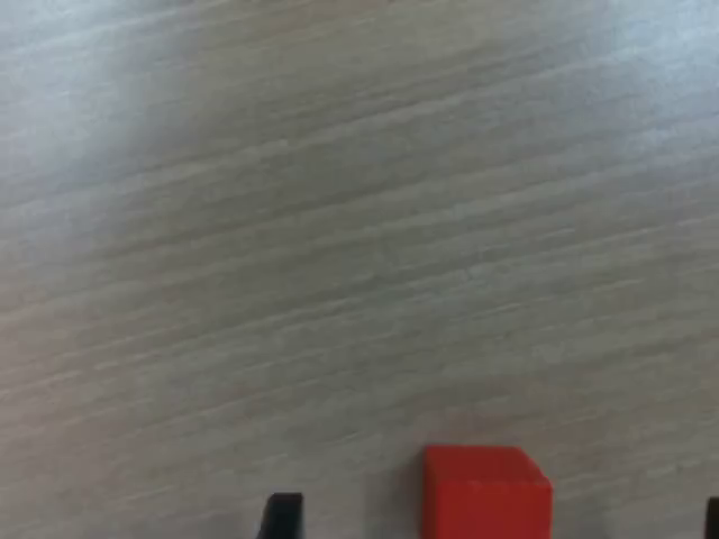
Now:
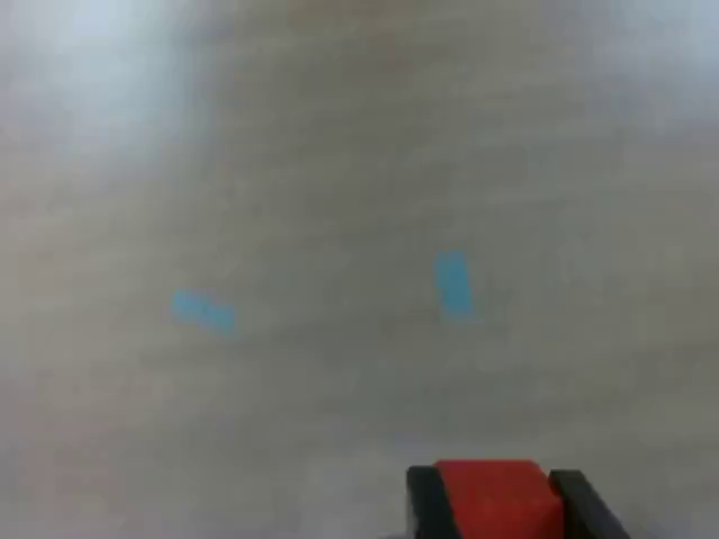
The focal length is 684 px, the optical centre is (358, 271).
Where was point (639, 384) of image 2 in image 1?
out of view
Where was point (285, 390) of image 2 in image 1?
out of view
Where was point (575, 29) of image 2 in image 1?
[581, 148]
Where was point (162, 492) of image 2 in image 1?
out of view
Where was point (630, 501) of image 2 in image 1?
out of view
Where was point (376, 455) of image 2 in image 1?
out of view
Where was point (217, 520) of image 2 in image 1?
out of view
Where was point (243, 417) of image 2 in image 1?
out of view
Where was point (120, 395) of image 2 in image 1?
out of view
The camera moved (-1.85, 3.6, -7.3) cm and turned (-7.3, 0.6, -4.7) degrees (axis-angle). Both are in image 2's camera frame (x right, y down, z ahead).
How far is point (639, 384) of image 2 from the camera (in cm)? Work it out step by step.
Same point in image 1: out of view, so can't triangulate
Estimated depth ≈ 26.6 cm
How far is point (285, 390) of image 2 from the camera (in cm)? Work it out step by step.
Same point in image 1: out of view, so can't triangulate
Estimated depth ≈ 26.3 cm
